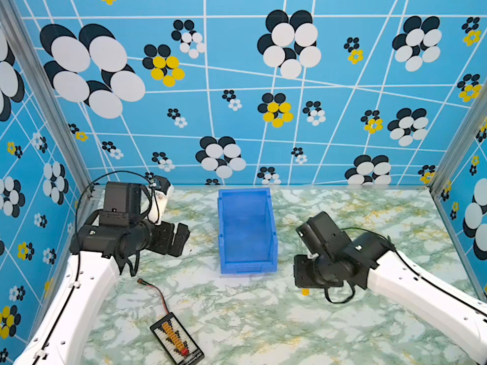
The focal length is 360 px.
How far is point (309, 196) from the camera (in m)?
1.21
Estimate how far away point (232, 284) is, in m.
1.00
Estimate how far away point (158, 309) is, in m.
0.95
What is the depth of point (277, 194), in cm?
120.9
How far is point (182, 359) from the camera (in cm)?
85.6
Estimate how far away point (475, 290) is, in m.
1.03
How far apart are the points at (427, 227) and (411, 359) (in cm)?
43.1
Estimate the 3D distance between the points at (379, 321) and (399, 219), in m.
0.36
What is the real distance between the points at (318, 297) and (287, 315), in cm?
10.0
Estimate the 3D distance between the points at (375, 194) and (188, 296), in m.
0.69
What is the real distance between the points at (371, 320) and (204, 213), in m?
0.57
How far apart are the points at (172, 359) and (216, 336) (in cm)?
11.9
